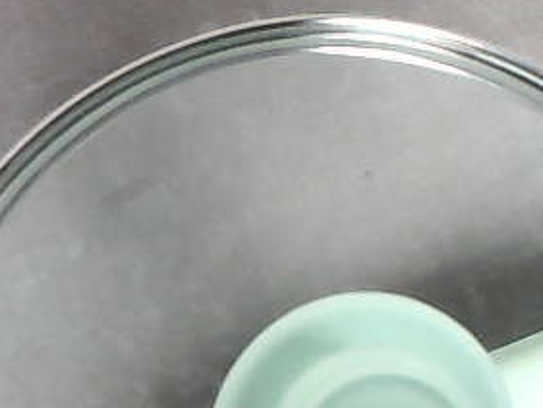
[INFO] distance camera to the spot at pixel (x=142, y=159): 0.367 m
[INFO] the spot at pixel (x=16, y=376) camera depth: 0.354 m
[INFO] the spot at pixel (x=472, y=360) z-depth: 0.122 m
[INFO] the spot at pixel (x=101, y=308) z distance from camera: 0.358 m
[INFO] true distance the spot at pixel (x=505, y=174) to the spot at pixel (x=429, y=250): 0.047 m
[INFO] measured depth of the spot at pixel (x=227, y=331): 0.356 m
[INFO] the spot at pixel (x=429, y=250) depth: 0.362 m
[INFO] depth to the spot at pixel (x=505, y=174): 0.367 m
